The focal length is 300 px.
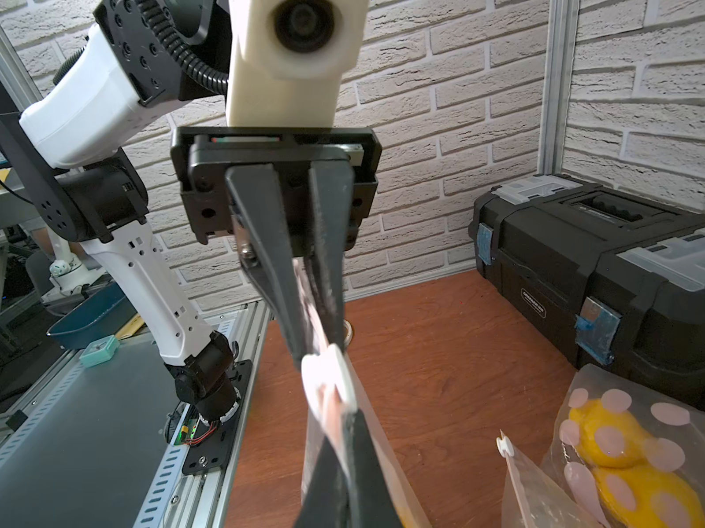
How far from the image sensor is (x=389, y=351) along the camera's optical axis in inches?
21.63

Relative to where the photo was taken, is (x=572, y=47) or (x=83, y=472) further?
(x=572, y=47)

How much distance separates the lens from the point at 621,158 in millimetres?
528

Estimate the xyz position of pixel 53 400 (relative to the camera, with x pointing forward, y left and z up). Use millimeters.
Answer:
(648, 659, -281)

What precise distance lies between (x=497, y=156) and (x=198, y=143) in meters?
0.70

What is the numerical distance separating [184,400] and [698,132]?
826 mm

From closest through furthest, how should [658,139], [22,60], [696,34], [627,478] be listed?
[627,478] < [696,34] < [658,139] < [22,60]

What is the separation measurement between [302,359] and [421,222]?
662 millimetres

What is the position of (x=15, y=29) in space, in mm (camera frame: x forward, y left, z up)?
(513, 602, 392)

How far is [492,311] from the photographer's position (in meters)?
0.57

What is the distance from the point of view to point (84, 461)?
0.50m

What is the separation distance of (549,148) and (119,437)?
3.311 ft

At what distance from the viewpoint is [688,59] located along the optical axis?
40.2 centimetres

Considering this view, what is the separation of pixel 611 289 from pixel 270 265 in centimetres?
40.6

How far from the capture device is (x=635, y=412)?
0.960ft

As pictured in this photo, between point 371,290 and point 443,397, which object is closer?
point 443,397

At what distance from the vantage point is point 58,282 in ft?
3.30

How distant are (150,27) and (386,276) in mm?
666

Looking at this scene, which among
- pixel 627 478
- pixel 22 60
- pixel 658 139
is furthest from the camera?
pixel 22 60

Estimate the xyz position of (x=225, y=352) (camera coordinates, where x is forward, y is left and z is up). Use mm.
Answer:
(471, 202, -130)

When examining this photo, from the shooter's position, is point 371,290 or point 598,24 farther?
point 371,290

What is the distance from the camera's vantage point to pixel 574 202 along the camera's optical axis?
0.49 m

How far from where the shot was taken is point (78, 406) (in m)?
0.61
